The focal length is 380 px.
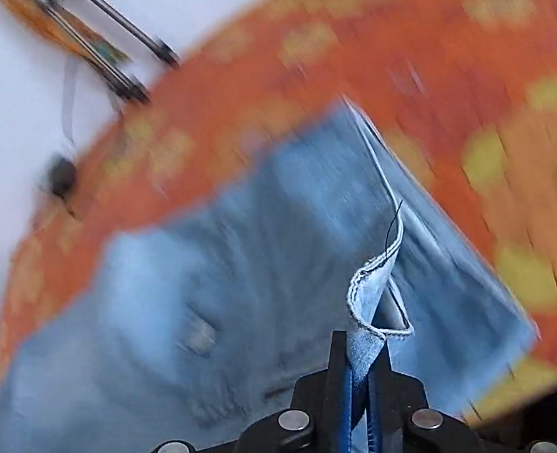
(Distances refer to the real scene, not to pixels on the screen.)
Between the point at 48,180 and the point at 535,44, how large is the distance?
30.14 inches

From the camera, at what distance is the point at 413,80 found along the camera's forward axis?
10.84 inches

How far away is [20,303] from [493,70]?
2.580 ft

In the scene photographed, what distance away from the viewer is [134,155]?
0.522 m

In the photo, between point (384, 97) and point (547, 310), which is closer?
point (547, 310)

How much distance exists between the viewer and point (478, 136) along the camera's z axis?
217 mm

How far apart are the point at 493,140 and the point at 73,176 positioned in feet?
2.266

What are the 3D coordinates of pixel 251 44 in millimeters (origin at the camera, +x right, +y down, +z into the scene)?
(-46, -248, 488)

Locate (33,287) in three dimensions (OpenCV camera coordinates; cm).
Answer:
(-43.7, 9.5, 57.5)

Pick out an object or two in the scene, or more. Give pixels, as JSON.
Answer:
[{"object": "jeans", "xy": [225, 301]}]

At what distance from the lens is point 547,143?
0.186m

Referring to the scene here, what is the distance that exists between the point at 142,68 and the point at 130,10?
0.382 ft

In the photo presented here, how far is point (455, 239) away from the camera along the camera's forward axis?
18.2 cm

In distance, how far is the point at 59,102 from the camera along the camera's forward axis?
633 millimetres

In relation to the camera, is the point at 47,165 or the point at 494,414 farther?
the point at 47,165

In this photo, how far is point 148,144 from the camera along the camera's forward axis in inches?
19.99

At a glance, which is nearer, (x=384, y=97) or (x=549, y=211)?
(x=549, y=211)

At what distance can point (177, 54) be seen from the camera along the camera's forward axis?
2.068 ft
